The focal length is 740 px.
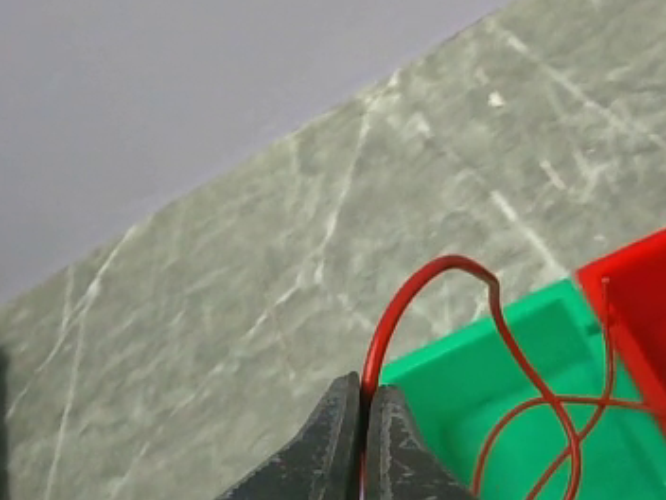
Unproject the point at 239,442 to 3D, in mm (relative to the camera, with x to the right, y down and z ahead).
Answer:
(-63, 131, 505)

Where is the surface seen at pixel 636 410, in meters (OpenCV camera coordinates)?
(0.141, 0.074, 0.328)

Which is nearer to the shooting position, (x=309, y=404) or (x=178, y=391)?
(x=309, y=404)

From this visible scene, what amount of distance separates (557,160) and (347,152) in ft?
0.57

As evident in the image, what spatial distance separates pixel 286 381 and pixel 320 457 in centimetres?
42.1

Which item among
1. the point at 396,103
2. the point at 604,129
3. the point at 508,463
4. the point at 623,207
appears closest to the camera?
the point at 508,463

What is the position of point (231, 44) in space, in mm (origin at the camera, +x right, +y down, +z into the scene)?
(-75, -155, 584)

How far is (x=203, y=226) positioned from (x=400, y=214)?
0.585ft

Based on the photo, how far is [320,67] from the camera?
24.39 inches

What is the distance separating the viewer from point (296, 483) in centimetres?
9.0

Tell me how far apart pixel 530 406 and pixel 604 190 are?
0.532ft

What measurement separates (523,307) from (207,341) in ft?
0.89

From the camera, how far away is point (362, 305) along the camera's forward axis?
0.52 metres

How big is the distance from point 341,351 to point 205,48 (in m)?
0.25

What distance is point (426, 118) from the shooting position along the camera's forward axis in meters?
0.59

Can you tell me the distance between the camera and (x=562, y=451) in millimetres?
404

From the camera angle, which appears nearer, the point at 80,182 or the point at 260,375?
the point at 260,375

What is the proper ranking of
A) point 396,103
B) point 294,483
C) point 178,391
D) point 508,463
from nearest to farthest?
point 294,483 → point 508,463 → point 178,391 → point 396,103

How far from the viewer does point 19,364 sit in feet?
2.11

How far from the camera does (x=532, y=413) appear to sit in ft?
1.39

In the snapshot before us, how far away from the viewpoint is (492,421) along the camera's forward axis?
43.3cm

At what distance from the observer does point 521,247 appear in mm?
490

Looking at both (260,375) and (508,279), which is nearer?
(508,279)
